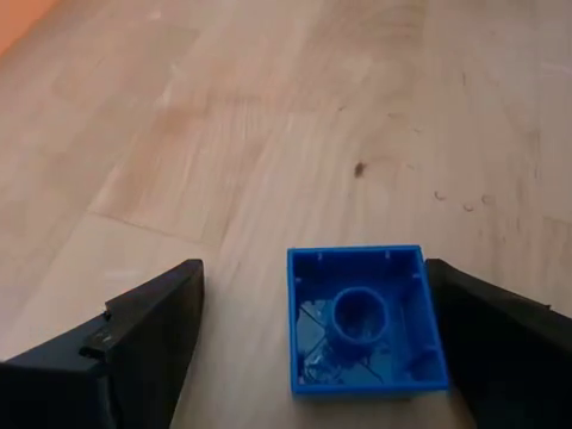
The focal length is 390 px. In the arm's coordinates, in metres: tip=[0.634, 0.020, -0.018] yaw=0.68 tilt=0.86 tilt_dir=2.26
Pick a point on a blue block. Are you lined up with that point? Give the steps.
Blue block: pixel (360, 368)
Where the gripper would land if lowered vertically: (315, 285)
Offset right in the image ≈ 0.006 m
Offset up in the image ≈ -0.026 m
Image right, in the arm's axes = (cos(yaw), sin(yaw)) = (cos(0.68), sin(0.68)) = (0.778, 0.629)
Image up, in the arm's axes = (-sin(yaw), cos(yaw)) = (-0.629, 0.778)
Move = offset right × image right + offset up × image up = 0.006 × (0.778, 0.629) + (-0.026) × (-0.629, 0.778) = (0.021, -0.016) m
Target = tip + move = (0.634, 0.020) + (0.021, -0.016) = (0.655, 0.004) m
Length of the move = √(0.021² + (-0.016)²) = 0.026 m
Lined up (within 0.02 m)? 0.026 ≥ 0.02, so no
